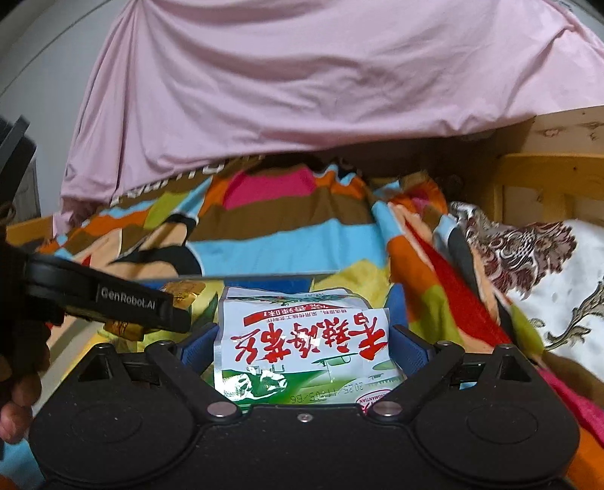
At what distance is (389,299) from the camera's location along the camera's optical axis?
232 mm

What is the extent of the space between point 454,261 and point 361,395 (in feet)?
0.727

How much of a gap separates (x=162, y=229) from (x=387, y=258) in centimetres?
32.3

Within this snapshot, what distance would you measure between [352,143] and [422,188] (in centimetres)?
14.0

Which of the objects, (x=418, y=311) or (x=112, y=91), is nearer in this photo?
(x=418, y=311)

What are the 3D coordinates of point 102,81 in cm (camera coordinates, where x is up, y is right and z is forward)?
(60.1, -68.5, 62.0)

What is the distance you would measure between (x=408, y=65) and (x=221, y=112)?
38.2 cm

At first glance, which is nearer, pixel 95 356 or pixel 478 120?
pixel 95 356

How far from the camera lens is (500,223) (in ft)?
1.403

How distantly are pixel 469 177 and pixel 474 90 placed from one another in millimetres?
212

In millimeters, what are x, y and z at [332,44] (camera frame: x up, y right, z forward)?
(392, 50, 401)

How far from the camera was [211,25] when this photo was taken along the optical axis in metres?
0.520

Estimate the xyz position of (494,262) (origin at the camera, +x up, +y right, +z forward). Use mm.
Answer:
(-3, 216, 271)

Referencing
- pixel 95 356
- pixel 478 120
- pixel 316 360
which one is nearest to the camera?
pixel 95 356

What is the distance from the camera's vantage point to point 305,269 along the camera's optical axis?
326 millimetres

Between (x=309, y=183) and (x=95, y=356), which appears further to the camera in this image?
(x=309, y=183)

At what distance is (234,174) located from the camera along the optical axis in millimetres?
467

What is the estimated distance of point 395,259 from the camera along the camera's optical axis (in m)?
0.263

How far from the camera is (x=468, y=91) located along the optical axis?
351 millimetres

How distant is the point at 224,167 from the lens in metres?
0.470

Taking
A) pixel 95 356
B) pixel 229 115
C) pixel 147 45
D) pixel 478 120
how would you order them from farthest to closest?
pixel 147 45, pixel 229 115, pixel 478 120, pixel 95 356

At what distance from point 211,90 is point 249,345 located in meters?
0.631

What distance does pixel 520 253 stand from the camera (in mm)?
244
